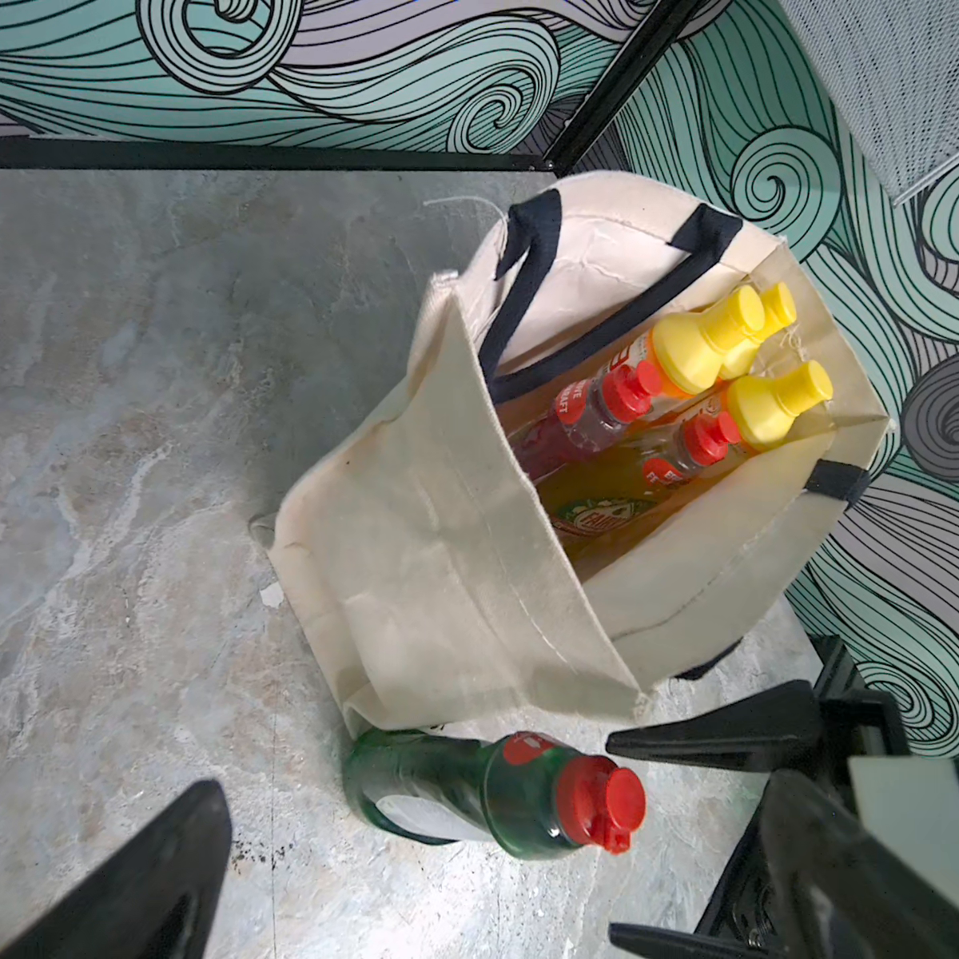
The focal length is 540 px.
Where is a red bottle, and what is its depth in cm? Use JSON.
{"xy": [594, 411], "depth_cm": 32.3}
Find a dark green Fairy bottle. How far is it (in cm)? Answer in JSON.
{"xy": [535, 797], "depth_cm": 22.0}
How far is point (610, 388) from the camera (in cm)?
31.4
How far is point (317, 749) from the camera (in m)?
0.34
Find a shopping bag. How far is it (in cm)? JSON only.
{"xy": [455, 621], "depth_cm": 22.7}
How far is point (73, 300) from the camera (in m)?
0.34
